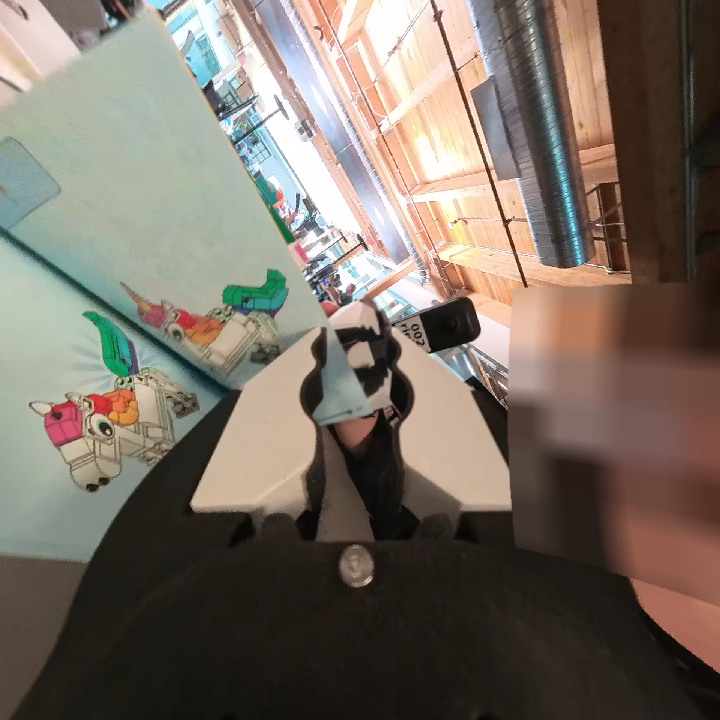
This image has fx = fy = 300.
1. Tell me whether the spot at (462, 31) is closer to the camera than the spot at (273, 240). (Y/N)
N
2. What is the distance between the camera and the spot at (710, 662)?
19.9cm
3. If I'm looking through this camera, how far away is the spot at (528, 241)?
403.8cm
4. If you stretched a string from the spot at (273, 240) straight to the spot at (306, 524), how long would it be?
17.9cm
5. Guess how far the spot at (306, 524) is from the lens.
20.4cm
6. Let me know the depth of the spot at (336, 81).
461.4cm
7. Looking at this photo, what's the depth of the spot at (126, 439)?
12.6cm
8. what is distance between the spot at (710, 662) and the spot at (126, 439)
37.6cm
